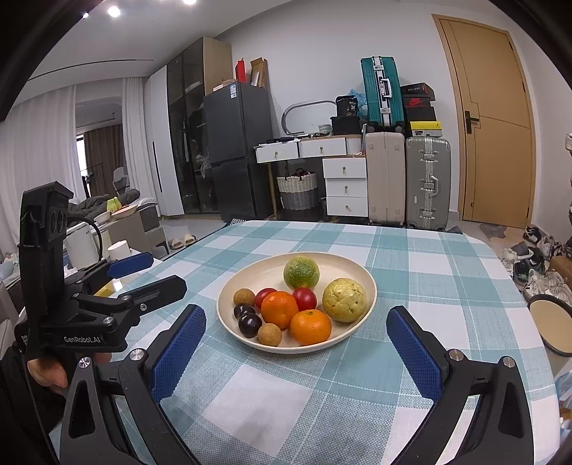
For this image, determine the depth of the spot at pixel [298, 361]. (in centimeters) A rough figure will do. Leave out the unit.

19

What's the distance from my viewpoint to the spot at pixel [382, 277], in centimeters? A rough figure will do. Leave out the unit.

31

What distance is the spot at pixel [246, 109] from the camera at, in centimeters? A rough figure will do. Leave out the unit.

173

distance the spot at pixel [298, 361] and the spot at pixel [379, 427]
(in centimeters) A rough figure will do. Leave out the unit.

10

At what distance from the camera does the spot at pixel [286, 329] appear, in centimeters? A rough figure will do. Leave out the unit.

23

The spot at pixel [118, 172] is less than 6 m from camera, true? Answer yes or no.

Yes.

